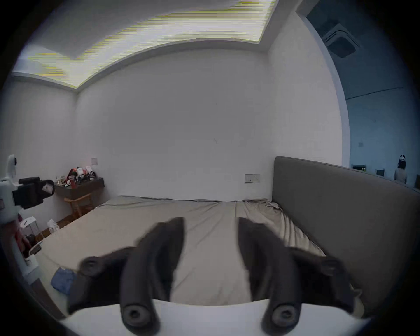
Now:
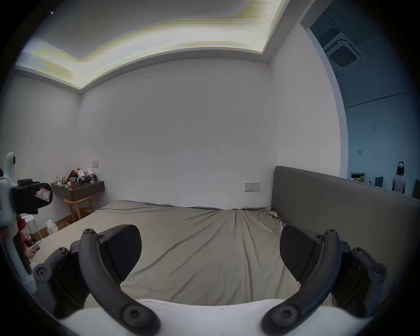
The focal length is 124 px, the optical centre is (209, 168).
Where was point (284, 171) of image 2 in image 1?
[284, 161]
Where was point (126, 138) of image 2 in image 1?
[123, 133]
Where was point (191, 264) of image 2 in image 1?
[189, 258]
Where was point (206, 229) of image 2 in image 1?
[205, 222]
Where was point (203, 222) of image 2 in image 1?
[202, 215]
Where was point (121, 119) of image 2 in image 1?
[118, 115]
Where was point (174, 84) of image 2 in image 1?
[169, 76]
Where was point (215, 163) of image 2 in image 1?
[213, 155]
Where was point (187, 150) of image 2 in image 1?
[185, 143]
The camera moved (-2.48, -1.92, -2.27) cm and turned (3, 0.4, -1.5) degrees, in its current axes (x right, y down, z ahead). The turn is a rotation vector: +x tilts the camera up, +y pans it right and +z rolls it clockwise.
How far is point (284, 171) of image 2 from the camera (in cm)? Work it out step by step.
Match in image 1: (284, 161)
Lens distortion: too large to triangulate
Depth ≈ 105.2 cm
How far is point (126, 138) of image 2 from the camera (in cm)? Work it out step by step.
Match in image 1: (123, 133)
Lens distortion: too large to triangulate
Depth ≈ 131.4 cm
